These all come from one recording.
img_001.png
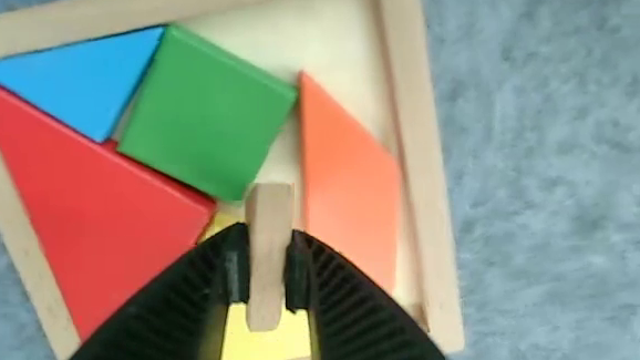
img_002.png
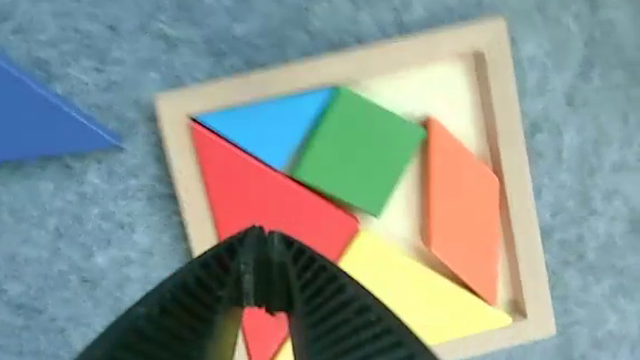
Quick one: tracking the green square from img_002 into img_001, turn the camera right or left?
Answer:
left
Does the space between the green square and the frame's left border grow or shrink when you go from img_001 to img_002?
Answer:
grow
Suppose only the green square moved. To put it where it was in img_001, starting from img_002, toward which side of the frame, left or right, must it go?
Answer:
left
